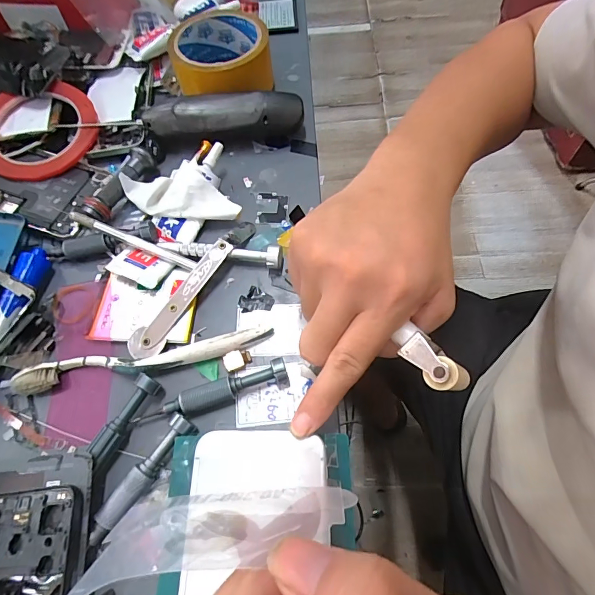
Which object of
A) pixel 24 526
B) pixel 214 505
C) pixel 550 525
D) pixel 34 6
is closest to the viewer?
pixel 214 505

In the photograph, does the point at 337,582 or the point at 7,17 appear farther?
the point at 7,17

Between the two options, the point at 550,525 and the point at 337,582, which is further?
the point at 550,525

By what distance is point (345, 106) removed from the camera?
1.496 m

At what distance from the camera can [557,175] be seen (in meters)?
1.210

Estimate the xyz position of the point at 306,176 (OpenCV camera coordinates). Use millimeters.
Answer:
(8, -108, 352)

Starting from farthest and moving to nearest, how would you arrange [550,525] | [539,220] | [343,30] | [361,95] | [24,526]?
[343,30] → [361,95] → [539,220] → [550,525] → [24,526]

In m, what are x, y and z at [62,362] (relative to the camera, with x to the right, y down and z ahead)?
(-0.167, 0.046, 0.279)

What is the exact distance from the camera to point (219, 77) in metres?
0.361

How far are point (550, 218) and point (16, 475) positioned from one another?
1343 mm

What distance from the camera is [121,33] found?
426 mm

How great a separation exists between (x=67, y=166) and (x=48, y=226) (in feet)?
0.222

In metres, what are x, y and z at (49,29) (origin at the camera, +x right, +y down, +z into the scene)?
(-0.261, -0.281, 0.413)

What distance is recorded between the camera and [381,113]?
144.8cm

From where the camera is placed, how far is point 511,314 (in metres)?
0.533

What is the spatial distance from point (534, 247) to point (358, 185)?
3.571 ft

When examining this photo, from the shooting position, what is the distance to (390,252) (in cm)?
20.5

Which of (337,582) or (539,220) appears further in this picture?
(539,220)

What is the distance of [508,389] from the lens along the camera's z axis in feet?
1.137

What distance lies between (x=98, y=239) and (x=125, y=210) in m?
0.039

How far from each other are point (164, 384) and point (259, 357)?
0.229 feet

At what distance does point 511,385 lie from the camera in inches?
13.69

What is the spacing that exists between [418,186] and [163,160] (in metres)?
0.245
